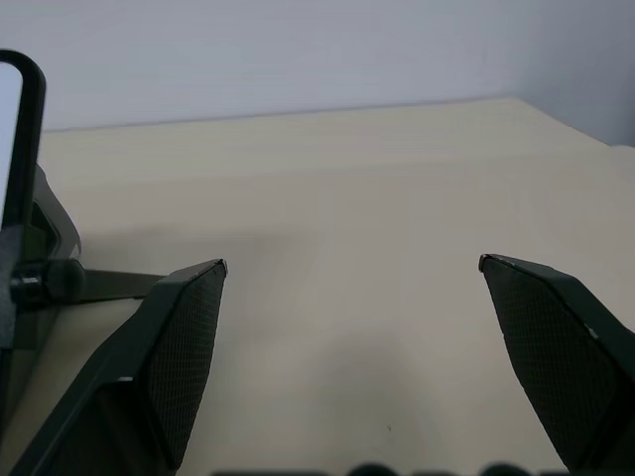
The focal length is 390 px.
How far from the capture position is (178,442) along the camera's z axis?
0.069m

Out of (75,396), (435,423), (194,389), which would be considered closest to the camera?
(75,396)

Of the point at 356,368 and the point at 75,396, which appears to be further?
the point at 356,368

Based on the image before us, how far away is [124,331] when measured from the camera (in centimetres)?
6.6

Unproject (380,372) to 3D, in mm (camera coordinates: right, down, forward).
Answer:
(29, 58, 167)

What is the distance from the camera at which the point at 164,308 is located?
0.070 m

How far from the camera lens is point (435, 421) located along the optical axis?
147 millimetres

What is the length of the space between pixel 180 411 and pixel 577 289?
7.9 centimetres

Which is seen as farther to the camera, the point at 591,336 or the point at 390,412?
the point at 390,412

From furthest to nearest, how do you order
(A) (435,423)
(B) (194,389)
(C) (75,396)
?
(A) (435,423) → (B) (194,389) → (C) (75,396)

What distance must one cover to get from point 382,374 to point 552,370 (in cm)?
10.0

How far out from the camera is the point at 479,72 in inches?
19.70

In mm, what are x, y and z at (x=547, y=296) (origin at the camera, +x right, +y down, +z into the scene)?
(45, 11, 75)

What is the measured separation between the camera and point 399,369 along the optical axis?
16.7 cm

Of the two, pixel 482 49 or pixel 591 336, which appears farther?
pixel 482 49

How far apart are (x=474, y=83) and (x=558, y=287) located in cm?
50.6

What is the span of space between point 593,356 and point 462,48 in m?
0.516

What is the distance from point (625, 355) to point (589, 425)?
1.3 cm

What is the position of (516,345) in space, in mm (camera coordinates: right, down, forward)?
(46, 24, 87)

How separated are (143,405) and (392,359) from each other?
0.130 metres

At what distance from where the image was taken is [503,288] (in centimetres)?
9.3

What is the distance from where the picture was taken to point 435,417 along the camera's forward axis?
14.8 cm

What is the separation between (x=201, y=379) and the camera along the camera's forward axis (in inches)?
3.32
